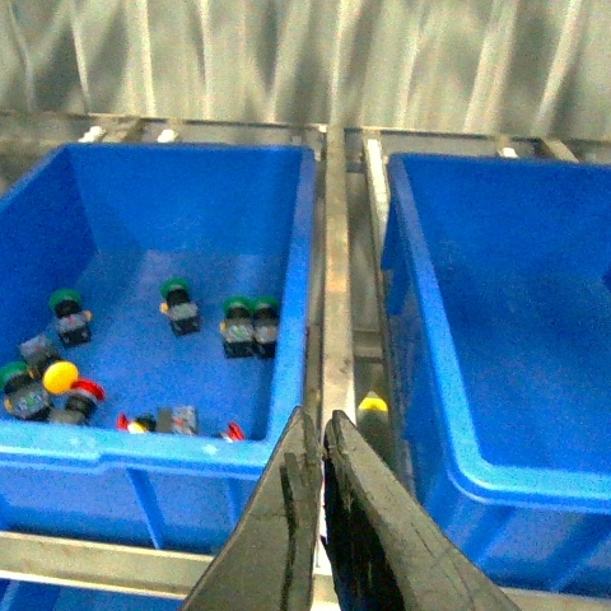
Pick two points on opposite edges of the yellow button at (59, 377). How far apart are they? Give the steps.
True size ~ 3.8 cm
Edge pixels: (47, 390), (73, 364)
Apparent size = sqrt((73 - 47)**2 + (390 - 364)**2) = 37 px
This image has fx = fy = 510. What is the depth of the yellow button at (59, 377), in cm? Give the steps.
Depth = focal length * true size / apparent size = 510 * 3.8 / 37 = 52.4 cm
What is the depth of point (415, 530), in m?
0.07
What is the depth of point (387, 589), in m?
0.06
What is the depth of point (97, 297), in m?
0.71
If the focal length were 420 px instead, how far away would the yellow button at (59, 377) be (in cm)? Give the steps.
Depth = focal length * true size / apparent size = 420 * 3.8 / 37 = 43.1 cm
